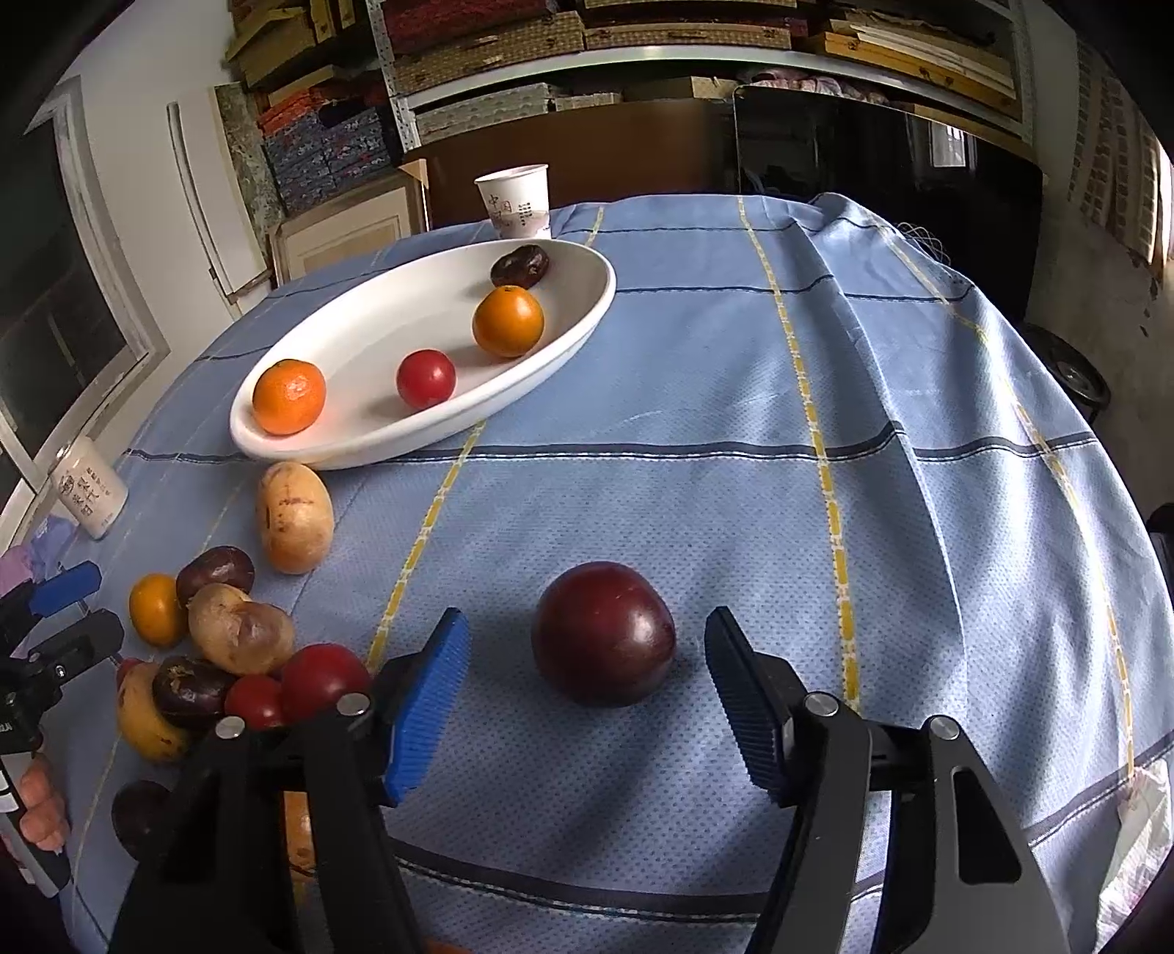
In top-left-origin pixel coordinates, would checking whether the y of the paper cup exceeds the y of the dark red plum return true?
Answer:
no
With y pointing up, when moving the mouse from the dark red plum to the paper cup, is the vertical offset positive or negative?
Answer:
positive
